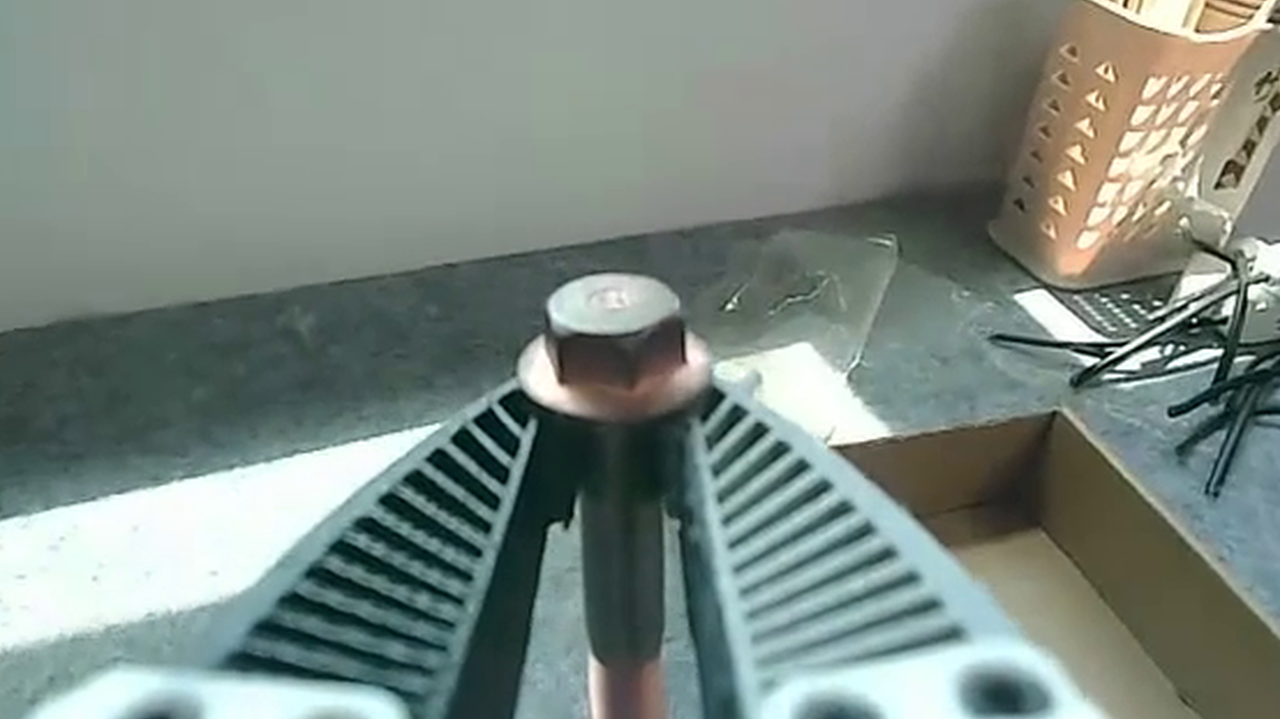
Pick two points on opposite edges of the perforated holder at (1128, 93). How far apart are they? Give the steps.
Actual size ≈ 15.2 cm
Opposite edges: (1073, 287), (1160, 29)
Size in the image = √((1160 − 1073)² + (287 − 29)²) = 272 px
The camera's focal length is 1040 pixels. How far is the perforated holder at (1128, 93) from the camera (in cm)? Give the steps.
Depth = focal length × actual size / size in the image = 1040 × 15.2 / 272 = 58.1 cm
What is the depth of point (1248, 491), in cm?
46.6
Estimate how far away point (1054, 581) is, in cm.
40.5
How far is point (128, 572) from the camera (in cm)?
35.4
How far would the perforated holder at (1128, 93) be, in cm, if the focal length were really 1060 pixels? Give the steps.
Depth = focal length × actual size / size in the image = 1060 × 15.2 / 272 = 59.2 cm
